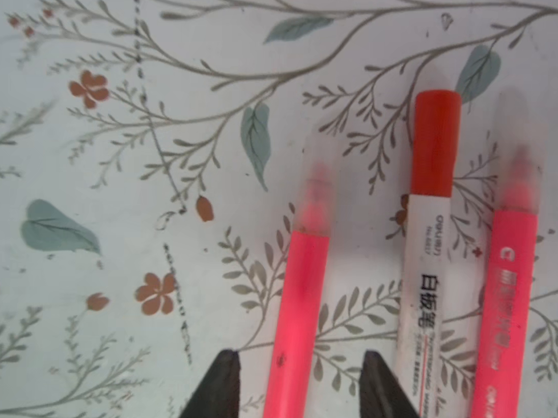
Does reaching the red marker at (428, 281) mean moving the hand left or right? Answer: right
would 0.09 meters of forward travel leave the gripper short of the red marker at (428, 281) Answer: no
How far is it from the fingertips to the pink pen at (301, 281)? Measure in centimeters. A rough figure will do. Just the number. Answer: 3
